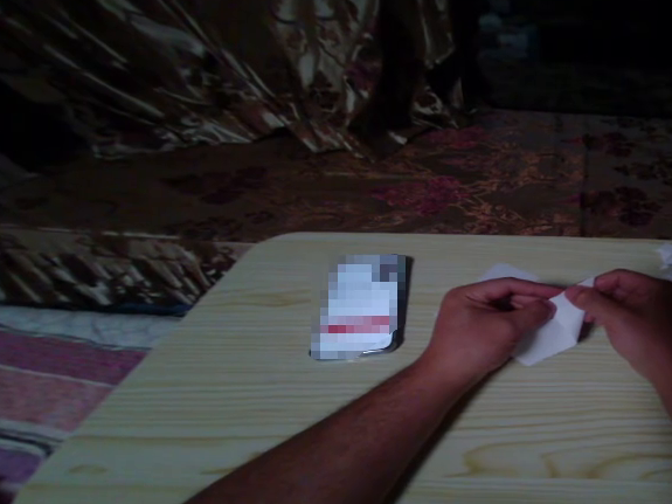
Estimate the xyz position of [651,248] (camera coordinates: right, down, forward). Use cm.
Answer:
(35.3, -1.3, 35.0)

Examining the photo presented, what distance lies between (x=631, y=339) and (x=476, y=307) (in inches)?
4.68

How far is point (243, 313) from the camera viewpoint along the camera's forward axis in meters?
0.485

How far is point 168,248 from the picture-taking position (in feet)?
3.354

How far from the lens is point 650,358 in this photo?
0.619 ft

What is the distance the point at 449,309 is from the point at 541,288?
76 millimetres

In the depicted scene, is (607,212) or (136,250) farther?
(136,250)

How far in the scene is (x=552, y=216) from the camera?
0.730m

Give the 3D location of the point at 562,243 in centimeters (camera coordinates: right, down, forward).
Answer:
(25.9, -2.0, 41.3)

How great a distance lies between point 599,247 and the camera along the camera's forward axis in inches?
15.05

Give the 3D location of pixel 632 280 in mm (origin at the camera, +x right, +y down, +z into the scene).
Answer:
(207, 25, 224)

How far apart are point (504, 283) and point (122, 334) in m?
0.890

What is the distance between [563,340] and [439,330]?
105 mm

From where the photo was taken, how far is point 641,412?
8.64 inches

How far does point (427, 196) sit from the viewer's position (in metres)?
0.911

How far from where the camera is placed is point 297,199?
1032 millimetres

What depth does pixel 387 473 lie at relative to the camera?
0.248m

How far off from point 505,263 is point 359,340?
189 millimetres

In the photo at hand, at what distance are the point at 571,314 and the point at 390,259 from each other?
25.9cm
